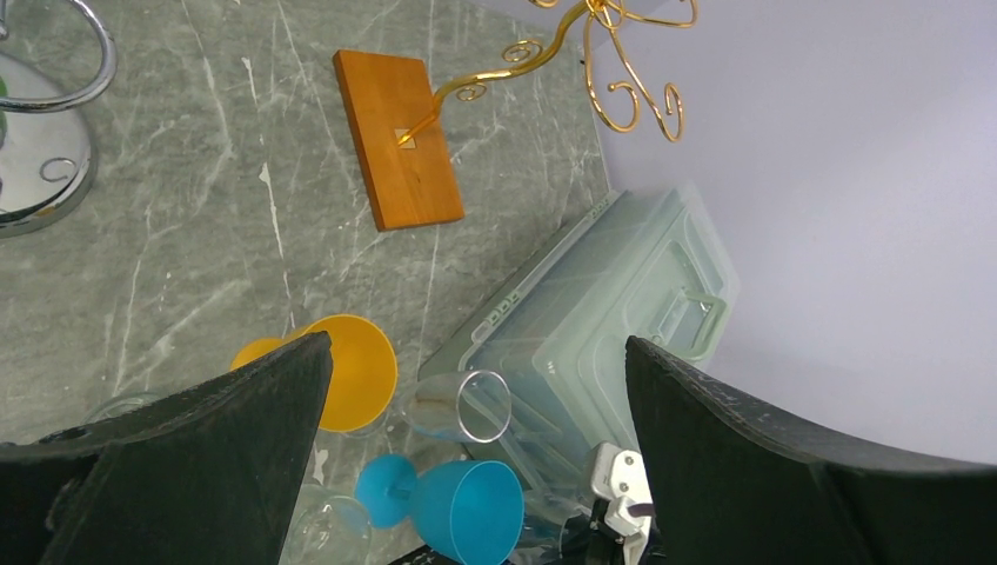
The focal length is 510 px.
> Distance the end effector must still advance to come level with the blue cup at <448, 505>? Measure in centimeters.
About 3.9 centimeters, forward only.
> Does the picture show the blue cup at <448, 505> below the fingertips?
Yes.
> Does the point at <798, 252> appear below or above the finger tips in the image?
In the image, the point at <798, 252> is above the finger tips.
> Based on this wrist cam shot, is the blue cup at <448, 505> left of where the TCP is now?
yes
